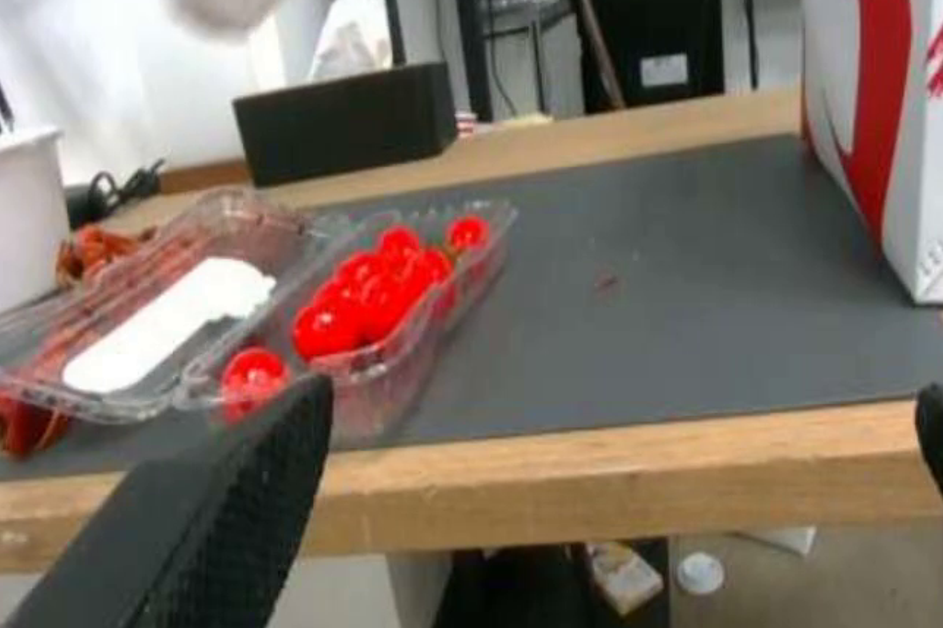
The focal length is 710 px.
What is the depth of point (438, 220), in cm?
44.6
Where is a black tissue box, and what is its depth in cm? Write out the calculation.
Position in the image: (391, 114)
Edges: (243, 143), (453, 104)
Size in pixels = √((453 - 243)² + (143 - 104)²) = 214 px
Actual size ≈ 24.2 cm
Distance = focal length × actual size / size in pixels = 710 × 24.2 / 214 = 80.3 cm
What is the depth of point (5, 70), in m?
0.937
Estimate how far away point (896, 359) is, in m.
0.269
